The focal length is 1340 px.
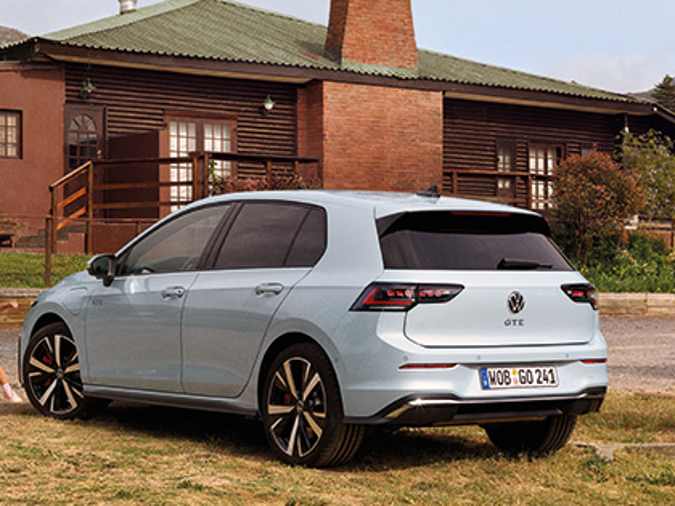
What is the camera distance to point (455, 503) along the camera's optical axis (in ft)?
23.3

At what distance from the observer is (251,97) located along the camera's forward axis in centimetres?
3180

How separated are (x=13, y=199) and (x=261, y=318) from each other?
67.9 ft

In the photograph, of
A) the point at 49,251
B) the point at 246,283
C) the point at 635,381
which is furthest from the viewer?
the point at 49,251

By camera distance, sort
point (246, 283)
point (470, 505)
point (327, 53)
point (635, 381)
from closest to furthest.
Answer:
1. point (470, 505)
2. point (246, 283)
3. point (635, 381)
4. point (327, 53)

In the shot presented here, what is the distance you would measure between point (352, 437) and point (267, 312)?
987 millimetres

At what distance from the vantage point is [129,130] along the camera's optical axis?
29885 mm

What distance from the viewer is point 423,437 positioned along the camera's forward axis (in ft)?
30.9

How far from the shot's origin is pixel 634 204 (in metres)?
27.4

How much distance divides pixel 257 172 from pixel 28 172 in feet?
17.0

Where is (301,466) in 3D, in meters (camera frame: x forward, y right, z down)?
(8.03, -0.22, 1.29)

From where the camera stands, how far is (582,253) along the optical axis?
28.0 m

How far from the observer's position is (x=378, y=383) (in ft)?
24.8

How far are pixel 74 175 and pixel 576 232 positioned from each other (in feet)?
34.3

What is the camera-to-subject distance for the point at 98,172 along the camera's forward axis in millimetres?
29136

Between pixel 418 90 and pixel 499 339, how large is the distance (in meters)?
25.8

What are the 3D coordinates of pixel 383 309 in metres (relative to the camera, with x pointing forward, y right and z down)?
(7.62, 0.26, 0.32)

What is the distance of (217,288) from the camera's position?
8744 millimetres

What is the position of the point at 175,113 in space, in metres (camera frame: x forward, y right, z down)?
(30.70, -3.69, -3.19)

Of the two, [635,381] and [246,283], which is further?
[635,381]

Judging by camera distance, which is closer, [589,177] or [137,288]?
[137,288]

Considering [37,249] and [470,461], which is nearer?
[470,461]

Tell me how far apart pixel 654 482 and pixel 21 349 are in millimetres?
5047
